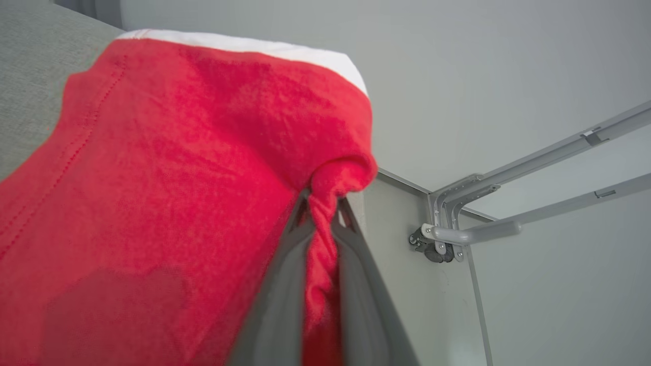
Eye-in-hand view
Of the point at (x=439, y=168) and the point at (x=490, y=88), which has the smaller depth?
=> point at (x=490, y=88)
Which one is more distant from the lens: the point at (x=91, y=52) or the point at (x=240, y=30)?
=> point at (x=240, y=30)
How long would a straight line from the point at (x=246, y=13) to the point at (x=496, y=131) be? In millimeters, please.
=> 654
What is the true 3D distance from the point at (x=91, y=52) to the point at (x=439, y=168)? In millimeters, please.
=> 837
Depth-wise, the point at (x=496, y=131) or the point at (x=246, y=13): which comes first?
=> point at (x=246, y=13)
How far from the camera would you say the point at (x=505, y=85) is? In millimeters, please.
=> 539
